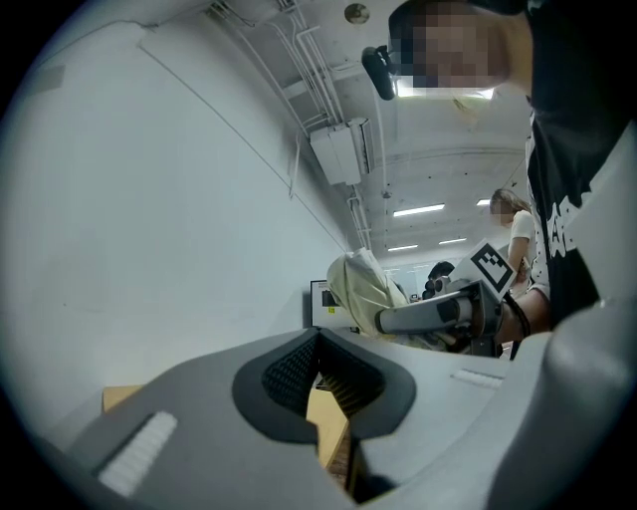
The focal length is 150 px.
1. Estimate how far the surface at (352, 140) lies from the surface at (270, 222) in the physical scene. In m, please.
1.522 m
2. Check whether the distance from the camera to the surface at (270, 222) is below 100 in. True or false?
true
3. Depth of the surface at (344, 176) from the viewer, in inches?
85.8 in
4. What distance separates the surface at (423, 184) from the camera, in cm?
320.7 cm
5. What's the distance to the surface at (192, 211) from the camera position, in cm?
54.3 cm
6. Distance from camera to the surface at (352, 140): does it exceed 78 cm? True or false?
true
